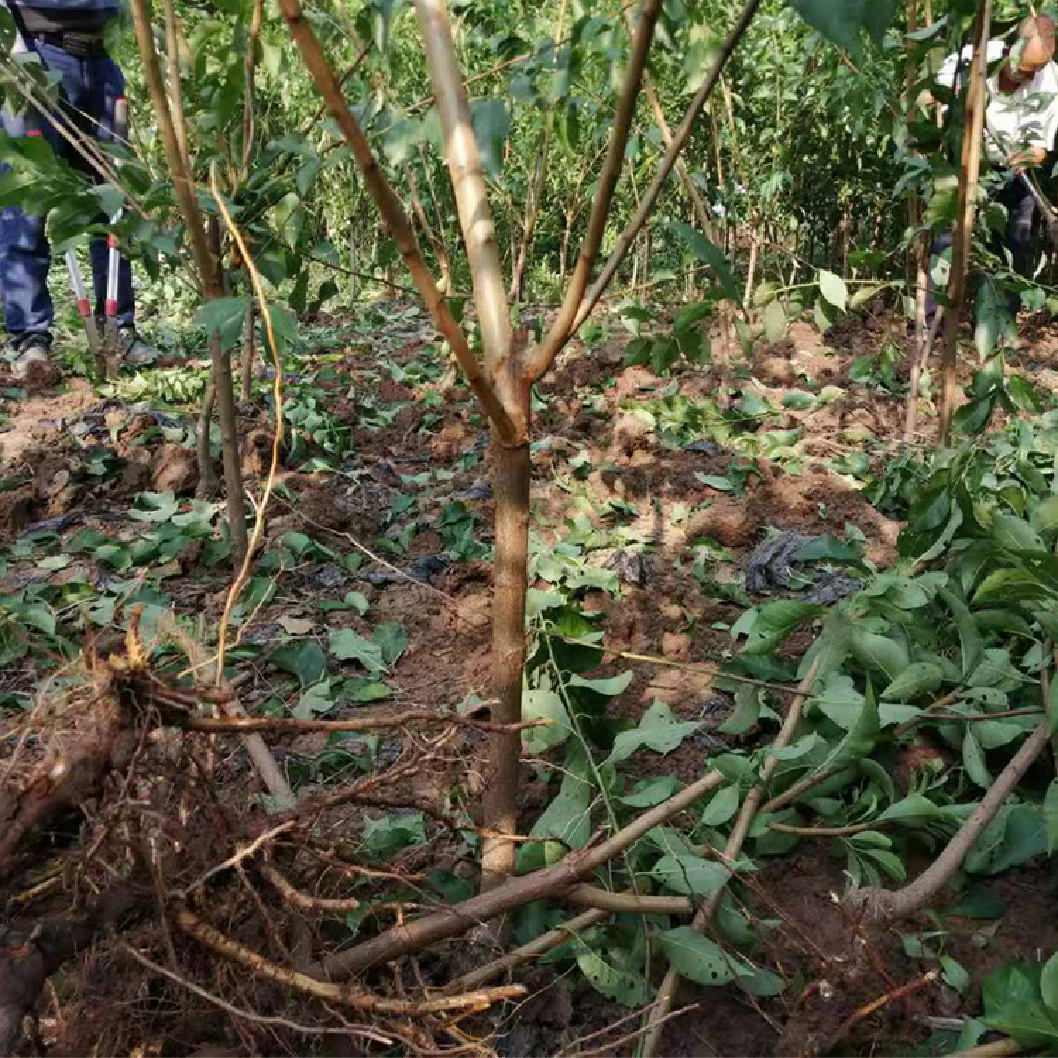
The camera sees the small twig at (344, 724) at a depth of 5.8 feet.
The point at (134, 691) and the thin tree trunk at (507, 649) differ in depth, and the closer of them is the point at (134, 691).
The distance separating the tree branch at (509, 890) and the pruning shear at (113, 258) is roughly 10.5 feet.
